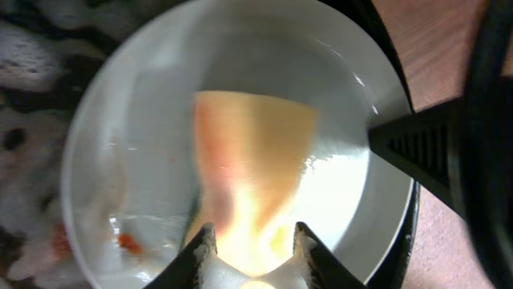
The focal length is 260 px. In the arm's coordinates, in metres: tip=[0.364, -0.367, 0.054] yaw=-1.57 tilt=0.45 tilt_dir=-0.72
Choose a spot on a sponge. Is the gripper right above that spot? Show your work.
Sponge: at (249, 161)
Spot straight below the gripper: (227, 196)
Error right in the picture ~ 0.013 m
Error up in the picture ~ 0.018 m
Picture right, in the arm's axes = (cos(yaw), sin(yaw)) = (cos(-1.57), sin(-1.57)) = (0.001, -1.000)
Picture up, in the arm's axes = (-sin(yaw), cos(yaw)) = (1.000, 0.001)
Move = error right * picture right + error up * picture up = 0.013 * (0.001, -1.000) + 0.018 * (1.000, 0.001) = (0.018, -0.013) m
Target = tip + move = (0.364, -0.367) + (0.018, -0.013) = (0.382, -0.380) m
Distance to move = sqrt(0.018**2 + (-0.013)**2) = 0.022 m
Lined up (within 0.02 m)? 0.022 >= 0.02, so no
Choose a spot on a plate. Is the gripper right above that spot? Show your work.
Plate: at (104, 120)
Spot straight below the gripper: (227, 196)
Error right in the picture ~ -0.057 m
Error up in the picture ~ 0.041 m
Picture right, in the arm's axes = (cos(yaw), sin(yaw)) = (cos(-1.57), sin(-1.57)) = (0.001, -1.000)
Picture up, in the arm's axes = (-sin(yaw), cos(yaw)) = (1.000, 0.001)
Move = error right * picture right + error up * picture up = -0.057 * (0.001, -1.000) + 0.041 * (1.000, 0.001) = (0.041, 0.057) m
Target = tip + move = (0.364, -0.367) + (0.041, 0.057) = (0.405, -0.310) m
Distance to move = sqrt(0.041**2 + 0.057**2) = 0.070 m
Lined up (within 0.02 m)? 0.070 >= 0.02, so no
